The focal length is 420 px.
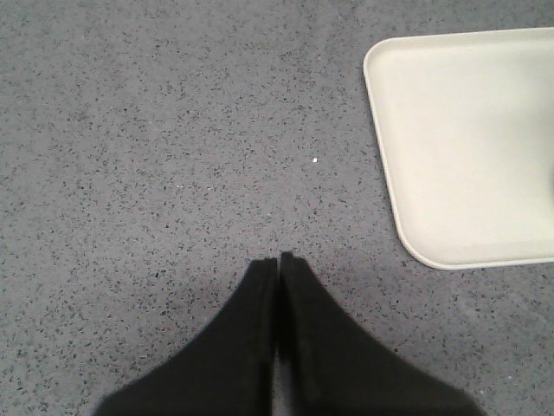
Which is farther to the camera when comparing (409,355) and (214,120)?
(214,120)

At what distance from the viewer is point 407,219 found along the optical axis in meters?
0.330

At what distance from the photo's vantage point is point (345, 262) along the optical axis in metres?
0.317

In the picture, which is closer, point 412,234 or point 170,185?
point 412,234

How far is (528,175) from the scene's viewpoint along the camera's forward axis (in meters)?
0.345

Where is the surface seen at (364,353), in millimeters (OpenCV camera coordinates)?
(15, 28, 73)

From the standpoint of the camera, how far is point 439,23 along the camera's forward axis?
0.427m

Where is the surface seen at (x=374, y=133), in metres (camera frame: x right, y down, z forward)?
(0.084, -0.047, 0.369)

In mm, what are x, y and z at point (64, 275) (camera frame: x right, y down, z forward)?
(-158, 64, 317)

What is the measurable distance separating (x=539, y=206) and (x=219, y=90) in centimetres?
28.5

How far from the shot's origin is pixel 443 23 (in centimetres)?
42.6

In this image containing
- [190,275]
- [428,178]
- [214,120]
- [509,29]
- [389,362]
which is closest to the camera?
[389,362]

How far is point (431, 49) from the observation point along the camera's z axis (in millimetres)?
406

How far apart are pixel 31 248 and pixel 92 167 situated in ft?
0.254

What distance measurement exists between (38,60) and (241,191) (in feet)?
0.814

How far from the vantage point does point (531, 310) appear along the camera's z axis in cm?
29.9

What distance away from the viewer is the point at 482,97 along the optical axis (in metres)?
0.381

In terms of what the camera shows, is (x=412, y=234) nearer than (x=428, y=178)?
Yes

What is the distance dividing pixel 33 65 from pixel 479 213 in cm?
42.2

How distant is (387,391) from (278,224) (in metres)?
0.271

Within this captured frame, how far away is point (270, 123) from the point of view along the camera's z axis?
0.376 meters

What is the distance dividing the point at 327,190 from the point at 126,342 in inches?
7.30

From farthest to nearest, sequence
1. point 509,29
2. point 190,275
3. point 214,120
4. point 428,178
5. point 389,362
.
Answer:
point 509,29 → point 214,120 → point 428,178 → point 190,275 → point 389,362
